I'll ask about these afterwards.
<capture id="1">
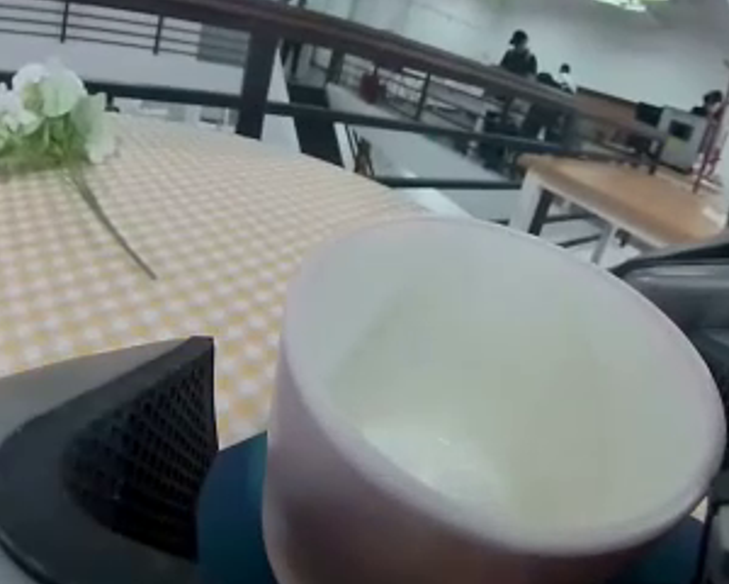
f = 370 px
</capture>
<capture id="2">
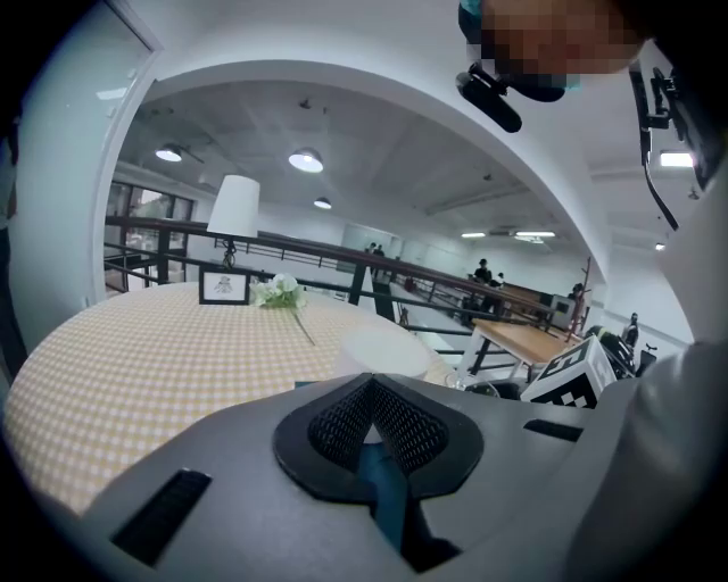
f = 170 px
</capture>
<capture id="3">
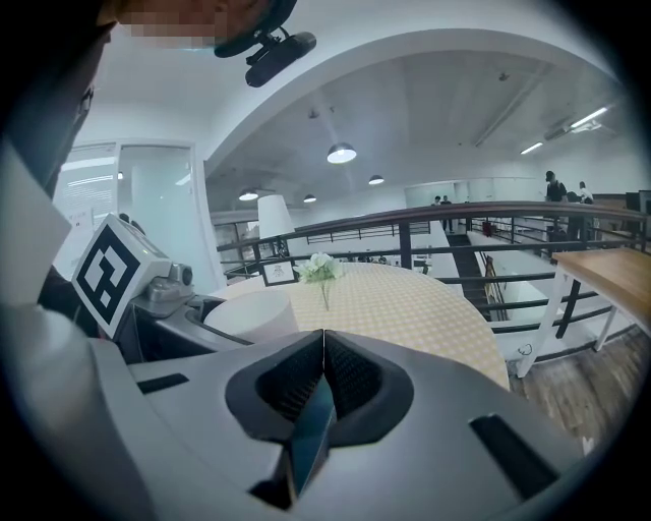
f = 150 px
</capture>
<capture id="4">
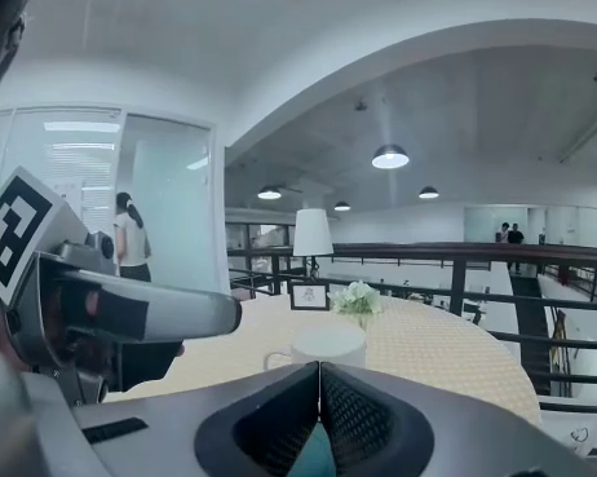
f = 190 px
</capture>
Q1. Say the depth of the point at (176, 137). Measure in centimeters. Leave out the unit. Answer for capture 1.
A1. 50.2

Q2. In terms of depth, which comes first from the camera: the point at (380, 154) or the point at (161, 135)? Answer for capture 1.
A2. point at (161, 135)

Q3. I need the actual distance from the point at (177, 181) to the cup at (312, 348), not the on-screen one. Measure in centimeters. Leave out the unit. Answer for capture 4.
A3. 223.4

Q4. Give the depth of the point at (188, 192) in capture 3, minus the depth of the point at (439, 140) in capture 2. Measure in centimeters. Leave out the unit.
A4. -78.8

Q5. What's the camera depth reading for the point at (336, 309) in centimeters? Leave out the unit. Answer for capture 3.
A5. 38.7

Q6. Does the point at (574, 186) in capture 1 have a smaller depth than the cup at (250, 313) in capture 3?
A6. no

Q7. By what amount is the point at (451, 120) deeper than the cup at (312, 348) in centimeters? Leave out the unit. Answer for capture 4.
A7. 240.4

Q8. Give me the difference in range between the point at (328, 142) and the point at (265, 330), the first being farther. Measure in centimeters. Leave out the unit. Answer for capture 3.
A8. 310.7

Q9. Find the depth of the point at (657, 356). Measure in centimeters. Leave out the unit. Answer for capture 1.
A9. 7.8

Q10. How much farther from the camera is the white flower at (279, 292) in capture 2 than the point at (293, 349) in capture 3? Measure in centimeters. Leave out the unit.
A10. 42.3

